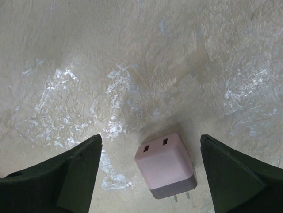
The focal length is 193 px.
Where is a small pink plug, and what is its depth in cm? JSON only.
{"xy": [165, 165], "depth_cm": 15.1}
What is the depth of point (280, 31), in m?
0.139
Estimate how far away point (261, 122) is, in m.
0.160
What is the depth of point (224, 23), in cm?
14.1
